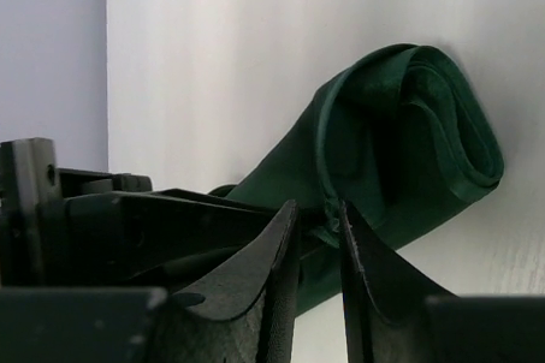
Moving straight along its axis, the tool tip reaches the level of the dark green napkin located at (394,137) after 3 centimetres.
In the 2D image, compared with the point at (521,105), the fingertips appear lower.
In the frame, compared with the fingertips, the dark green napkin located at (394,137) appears higher.
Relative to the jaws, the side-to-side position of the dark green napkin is 3 centimetres to the right.
